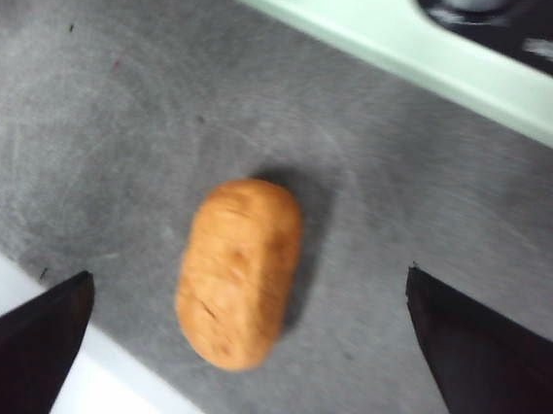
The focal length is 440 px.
Q: Longest side of the orange-brown potato — how long (cm)? Digits only.
A: 8.8
Q: Tell me if the orange-brown potato is wider than 7 centimetres.
A: no
